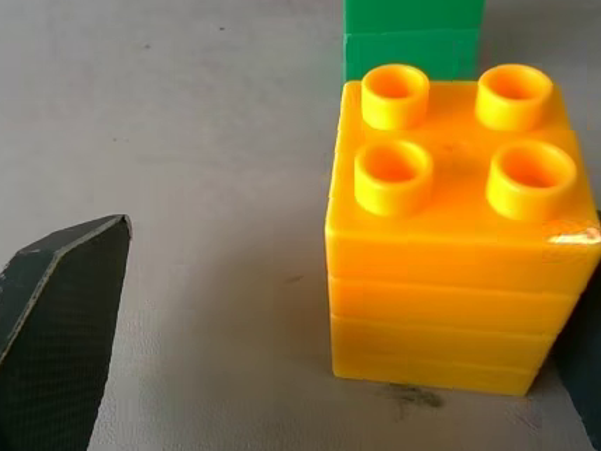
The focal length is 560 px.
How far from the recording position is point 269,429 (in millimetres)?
86

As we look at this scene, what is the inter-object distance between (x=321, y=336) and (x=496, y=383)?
2.8cm

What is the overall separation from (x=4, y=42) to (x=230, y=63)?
0.258ft

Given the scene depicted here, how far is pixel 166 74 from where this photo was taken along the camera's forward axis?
0.490 ft

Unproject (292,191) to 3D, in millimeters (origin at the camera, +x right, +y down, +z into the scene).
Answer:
(-2, -7, 117)

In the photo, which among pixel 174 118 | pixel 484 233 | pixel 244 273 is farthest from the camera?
pixel 174 118

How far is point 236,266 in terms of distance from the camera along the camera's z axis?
10.5 cm

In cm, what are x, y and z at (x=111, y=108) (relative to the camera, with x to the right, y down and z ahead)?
(-4.9, -3.1, 14.1)

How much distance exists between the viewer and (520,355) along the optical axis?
80mm

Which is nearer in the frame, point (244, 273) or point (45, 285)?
point (45, 285)

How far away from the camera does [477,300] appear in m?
0.072

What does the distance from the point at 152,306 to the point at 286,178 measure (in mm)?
39

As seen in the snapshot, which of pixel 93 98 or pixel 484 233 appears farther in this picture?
pixel 93 98

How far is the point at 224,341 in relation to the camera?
0.096 m

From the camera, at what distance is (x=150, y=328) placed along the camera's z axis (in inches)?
3.85

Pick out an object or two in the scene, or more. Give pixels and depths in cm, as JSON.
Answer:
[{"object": "cube", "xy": [461, 231], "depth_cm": 6.6}]

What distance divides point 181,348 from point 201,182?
40mm

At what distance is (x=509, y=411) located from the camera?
8.6 centimetres
